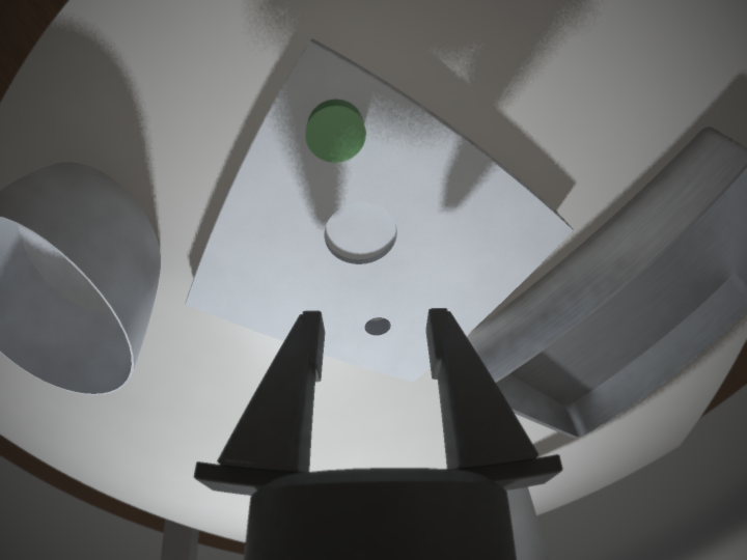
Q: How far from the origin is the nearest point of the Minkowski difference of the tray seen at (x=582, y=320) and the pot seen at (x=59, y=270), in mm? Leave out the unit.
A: 192
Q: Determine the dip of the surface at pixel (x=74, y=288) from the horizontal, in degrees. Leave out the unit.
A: 0
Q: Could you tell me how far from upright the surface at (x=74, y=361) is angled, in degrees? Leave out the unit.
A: 3
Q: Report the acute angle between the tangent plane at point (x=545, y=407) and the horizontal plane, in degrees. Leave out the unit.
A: 90
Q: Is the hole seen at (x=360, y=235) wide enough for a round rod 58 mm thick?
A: Nope
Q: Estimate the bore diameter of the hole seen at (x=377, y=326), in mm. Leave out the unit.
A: 14
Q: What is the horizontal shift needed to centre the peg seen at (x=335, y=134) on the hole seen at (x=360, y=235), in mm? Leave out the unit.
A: 50
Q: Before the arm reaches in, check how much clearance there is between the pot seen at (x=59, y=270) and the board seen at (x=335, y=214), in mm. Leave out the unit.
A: 17
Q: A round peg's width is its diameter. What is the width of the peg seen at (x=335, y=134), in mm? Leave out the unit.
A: 21
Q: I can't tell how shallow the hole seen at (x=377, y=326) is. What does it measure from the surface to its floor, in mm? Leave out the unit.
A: 11
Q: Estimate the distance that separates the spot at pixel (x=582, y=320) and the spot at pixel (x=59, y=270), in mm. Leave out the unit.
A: 310
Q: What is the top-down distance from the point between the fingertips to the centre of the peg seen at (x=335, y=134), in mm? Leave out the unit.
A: 68
